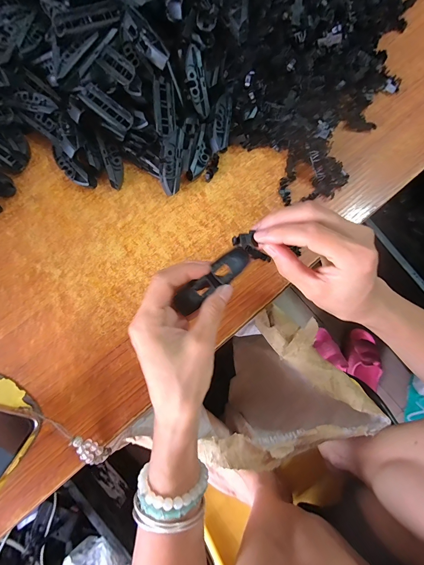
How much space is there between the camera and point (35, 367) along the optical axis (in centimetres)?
30.9

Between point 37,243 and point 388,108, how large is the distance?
1.535ft

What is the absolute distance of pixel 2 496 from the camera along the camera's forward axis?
0.280 meters

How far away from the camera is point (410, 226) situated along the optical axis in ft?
2.404

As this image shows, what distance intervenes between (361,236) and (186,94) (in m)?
0.267

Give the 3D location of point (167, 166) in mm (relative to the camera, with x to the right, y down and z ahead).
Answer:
(-50, -130, 328)

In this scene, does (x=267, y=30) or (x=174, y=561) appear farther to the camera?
(x=267, y=30)

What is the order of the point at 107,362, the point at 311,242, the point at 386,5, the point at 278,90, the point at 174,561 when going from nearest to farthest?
the point at 311,242
the point at 174,561
the point at 107,362
the point at 278,90
the point at 386,5

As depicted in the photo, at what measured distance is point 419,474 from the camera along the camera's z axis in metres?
0.226

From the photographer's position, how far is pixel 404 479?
0.237m

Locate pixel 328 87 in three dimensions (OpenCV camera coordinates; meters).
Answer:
(0.146, -0.243, 0.366)

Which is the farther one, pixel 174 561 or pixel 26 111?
pixel 26 111

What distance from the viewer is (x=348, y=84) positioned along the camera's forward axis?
368 mm

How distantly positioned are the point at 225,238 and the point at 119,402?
0.212 m

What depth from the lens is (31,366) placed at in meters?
0.309

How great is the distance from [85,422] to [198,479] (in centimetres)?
13.1

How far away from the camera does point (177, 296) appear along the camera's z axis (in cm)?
24.2

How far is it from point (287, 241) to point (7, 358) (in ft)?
1.010

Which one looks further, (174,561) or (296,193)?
(296,193)

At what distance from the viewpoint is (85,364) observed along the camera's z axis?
31.0 cm

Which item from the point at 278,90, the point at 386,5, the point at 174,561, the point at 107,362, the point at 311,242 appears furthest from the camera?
the point at 386,5

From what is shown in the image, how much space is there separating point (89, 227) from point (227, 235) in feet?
0.535

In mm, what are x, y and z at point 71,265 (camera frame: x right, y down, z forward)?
(-160, -19, 333)
